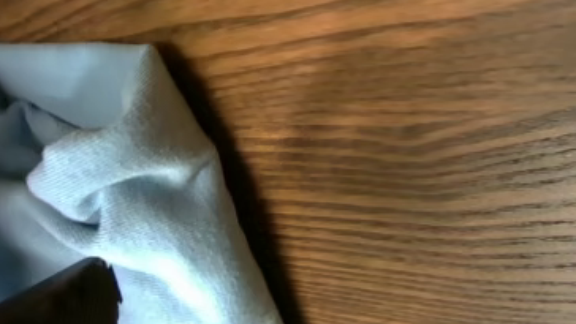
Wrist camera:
> How far is the cloth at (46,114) laterally from where the fingertips are?
The lateral offset of the cloth from the gripper fingertips is 4 inches left.
> 2 inches forward along the gripper axis — would that still leave it short of the cloth? Write 1 for yes and 0 for no.
1
